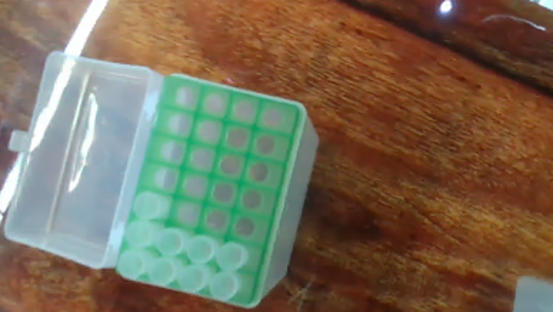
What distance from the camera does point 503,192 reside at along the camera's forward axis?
0.888 ft

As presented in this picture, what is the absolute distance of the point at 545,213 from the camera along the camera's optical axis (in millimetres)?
267

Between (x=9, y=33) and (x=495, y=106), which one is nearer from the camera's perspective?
(x=495, y=106)

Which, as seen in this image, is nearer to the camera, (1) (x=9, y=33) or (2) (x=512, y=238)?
(2) (x=512, y=238)

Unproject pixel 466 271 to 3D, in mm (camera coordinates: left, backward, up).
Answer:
(-82, -270, -50)

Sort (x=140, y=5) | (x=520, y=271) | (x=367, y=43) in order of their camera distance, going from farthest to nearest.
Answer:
(x=140, y=5) → (x=367, y=43) → (x=520, y=271)

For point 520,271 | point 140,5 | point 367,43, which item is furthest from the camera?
point 140,5

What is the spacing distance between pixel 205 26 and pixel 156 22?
0.89 inches

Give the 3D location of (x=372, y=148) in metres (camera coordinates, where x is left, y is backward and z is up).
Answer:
(-0.042, -0.283, 0.004)

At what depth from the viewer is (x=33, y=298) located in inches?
11.94

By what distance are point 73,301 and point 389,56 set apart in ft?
0.585

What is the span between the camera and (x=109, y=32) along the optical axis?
1.015 feet

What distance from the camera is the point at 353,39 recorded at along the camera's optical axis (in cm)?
28.9

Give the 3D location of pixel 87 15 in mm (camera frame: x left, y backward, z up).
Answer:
(85, -312, 64)

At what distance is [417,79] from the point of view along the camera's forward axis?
0.282 metres

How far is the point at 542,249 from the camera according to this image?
0.265 meters

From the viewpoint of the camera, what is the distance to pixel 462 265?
27.1 cm

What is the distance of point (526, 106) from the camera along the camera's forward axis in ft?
0.895

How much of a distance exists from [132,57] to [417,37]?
130mm

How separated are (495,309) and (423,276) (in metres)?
0.033

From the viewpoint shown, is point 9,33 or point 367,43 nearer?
point 367,43

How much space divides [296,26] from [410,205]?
0.095 meters

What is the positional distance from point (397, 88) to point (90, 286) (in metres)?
0.164
